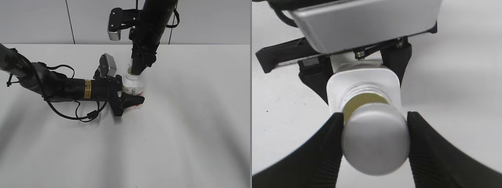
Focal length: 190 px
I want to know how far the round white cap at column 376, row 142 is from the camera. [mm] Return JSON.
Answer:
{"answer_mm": 104}
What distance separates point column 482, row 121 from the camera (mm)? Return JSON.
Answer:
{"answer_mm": 268}
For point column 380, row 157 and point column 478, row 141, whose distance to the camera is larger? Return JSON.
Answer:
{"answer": "point column 478, row 141"}
